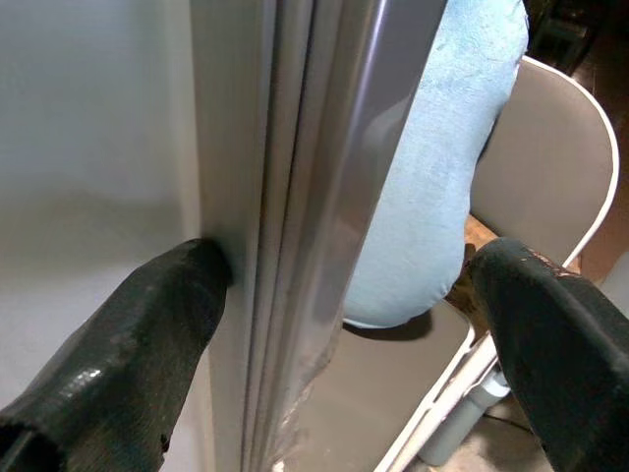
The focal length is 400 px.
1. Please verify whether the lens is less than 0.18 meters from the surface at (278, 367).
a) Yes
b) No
a
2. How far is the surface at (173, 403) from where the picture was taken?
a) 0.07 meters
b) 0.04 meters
a
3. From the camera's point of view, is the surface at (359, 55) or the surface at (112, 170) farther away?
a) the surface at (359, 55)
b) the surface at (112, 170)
b
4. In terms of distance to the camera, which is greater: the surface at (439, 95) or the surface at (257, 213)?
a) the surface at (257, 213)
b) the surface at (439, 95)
b
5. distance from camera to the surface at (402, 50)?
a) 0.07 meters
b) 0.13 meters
a
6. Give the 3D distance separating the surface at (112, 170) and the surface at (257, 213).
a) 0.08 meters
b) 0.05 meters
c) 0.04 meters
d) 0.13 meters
c
